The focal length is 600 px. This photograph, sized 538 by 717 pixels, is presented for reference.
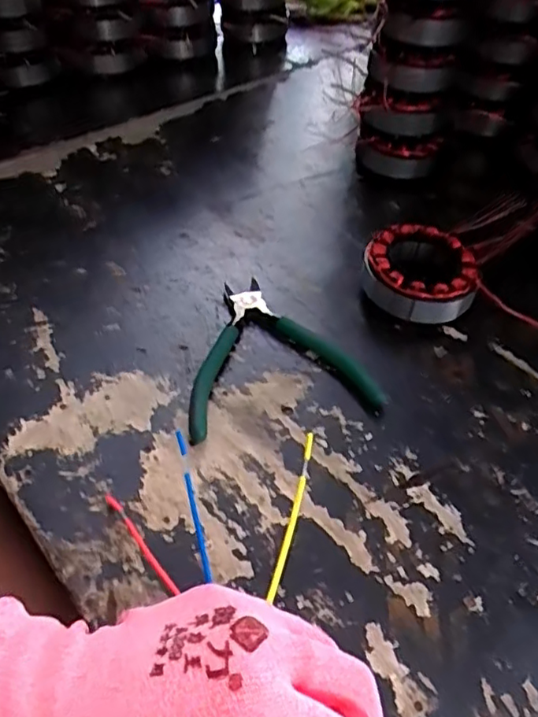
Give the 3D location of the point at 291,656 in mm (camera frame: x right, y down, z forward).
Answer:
(8, 106, 213)

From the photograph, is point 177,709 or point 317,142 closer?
point 177,709

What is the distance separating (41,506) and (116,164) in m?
0.360

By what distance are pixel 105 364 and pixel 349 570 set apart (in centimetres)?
21.0

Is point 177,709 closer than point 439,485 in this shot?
Yes

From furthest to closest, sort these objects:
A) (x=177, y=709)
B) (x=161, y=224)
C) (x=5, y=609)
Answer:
(x=161, y=224) → (x=5, y=609) → (x=177, y=709)

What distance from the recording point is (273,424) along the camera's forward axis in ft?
1.273

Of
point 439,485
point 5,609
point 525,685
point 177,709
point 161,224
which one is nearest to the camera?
point 177,709

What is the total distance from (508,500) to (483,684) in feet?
0.352

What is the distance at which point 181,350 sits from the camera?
427 mm

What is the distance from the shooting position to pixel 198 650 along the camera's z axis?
207 mm

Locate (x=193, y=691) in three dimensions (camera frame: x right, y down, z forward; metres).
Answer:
(-0.025, 0.109, 0.196)

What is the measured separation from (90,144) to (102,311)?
236mm

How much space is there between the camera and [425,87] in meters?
0.542

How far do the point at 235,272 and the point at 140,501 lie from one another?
0.706 feet

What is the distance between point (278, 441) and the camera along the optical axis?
0.380m

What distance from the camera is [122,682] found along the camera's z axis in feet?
0.666

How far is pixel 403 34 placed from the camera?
508 mm

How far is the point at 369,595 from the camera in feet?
1.039

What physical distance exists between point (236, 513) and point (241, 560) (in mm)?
28

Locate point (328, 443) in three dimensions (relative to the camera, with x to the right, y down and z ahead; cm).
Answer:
(3.8, 5.4, 38.0)

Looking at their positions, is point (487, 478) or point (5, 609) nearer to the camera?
point (5, 609)

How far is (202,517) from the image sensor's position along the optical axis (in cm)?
33.6
